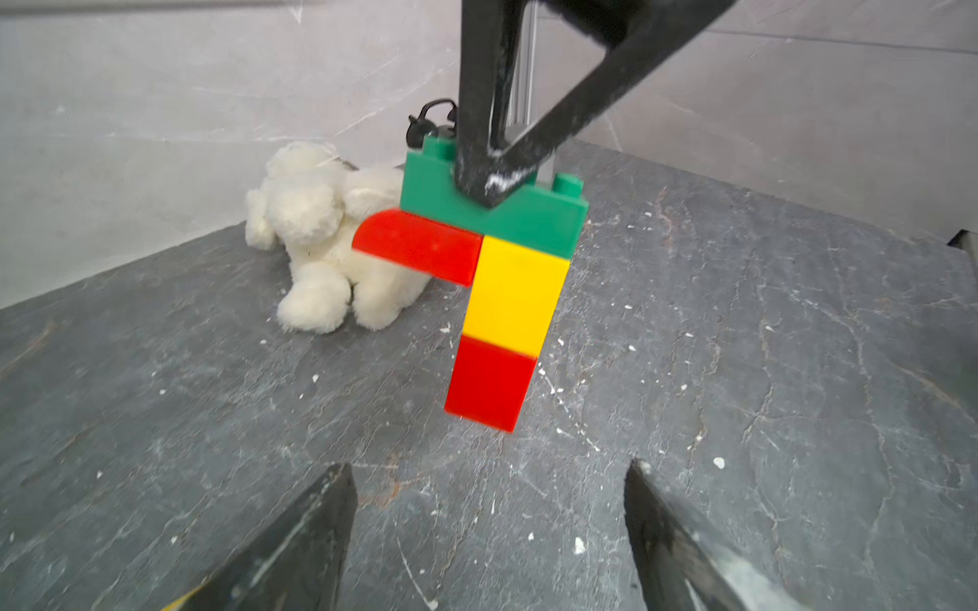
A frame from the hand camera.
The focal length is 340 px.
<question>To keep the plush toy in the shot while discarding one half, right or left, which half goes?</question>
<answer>right</answer>
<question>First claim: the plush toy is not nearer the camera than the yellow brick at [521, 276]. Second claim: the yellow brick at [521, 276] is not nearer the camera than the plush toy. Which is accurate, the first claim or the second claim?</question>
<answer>the first claim</answer>
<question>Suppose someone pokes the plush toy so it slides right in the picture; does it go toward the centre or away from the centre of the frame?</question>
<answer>toward the centre</answer>
